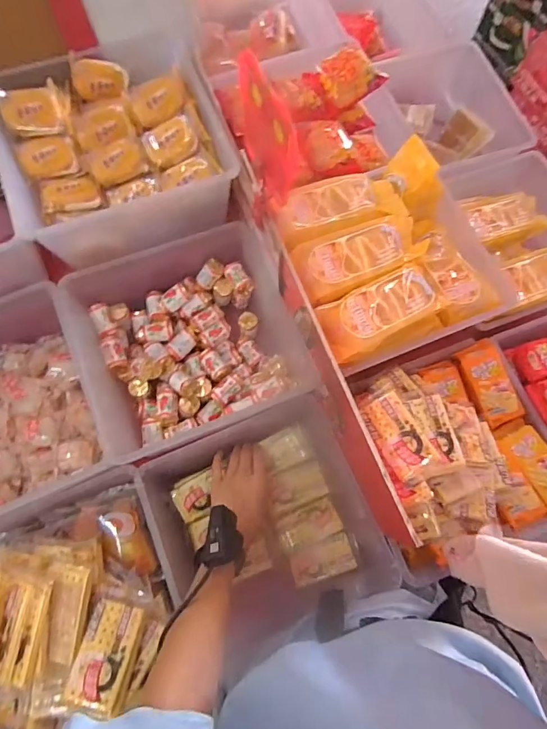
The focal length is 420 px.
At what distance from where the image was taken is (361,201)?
61.5 cm

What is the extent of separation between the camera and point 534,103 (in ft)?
4.82

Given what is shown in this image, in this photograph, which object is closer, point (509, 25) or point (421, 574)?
point (421, 574)

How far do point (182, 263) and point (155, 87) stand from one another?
24.6cm

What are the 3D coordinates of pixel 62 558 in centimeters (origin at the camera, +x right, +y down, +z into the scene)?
(-26.1, 24.0, 52.0)

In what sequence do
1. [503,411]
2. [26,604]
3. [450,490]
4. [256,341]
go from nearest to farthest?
[26,604], [450,490], [503,411], [256,341]

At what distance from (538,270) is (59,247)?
0.74 meters

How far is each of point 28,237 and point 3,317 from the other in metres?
0.16

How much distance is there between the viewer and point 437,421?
0.57 metres

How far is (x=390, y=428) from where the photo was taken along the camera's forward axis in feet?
1.78

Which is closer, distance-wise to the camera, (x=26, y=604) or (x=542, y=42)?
(x=26, y=604)

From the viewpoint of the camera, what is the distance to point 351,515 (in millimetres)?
667

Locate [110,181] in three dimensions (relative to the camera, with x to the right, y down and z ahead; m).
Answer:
(-0.235, -0.264, 0.606)

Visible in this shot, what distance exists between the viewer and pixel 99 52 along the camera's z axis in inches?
24.65

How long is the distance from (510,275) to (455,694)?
23.68 inches

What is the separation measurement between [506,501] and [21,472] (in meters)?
0.70

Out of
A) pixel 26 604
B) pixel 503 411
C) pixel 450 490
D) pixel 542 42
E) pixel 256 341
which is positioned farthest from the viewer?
pixel 542 42

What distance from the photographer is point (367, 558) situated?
648 millimetres

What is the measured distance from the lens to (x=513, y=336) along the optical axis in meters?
0.67

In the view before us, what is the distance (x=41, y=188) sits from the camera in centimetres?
59.8

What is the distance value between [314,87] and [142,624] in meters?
0.84

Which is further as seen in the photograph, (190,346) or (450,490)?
(190,346)

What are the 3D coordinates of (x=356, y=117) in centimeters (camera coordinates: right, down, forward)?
(15.3, -45.1, 77.0)
